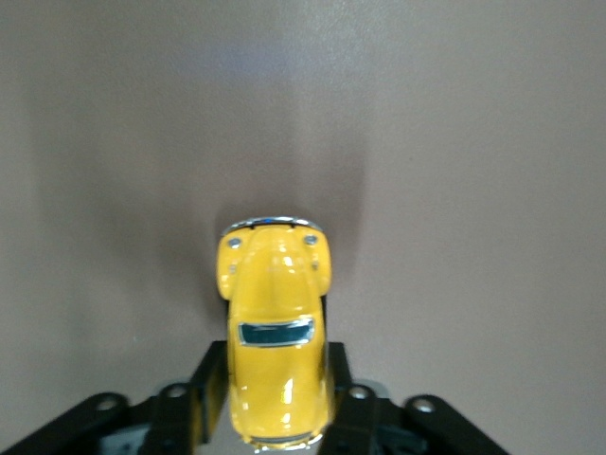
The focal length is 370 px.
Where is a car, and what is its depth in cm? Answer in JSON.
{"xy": [275, 272], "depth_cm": 14.0}
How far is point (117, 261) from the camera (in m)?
0.161
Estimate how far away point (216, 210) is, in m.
0.160
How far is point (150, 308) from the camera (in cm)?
16.7
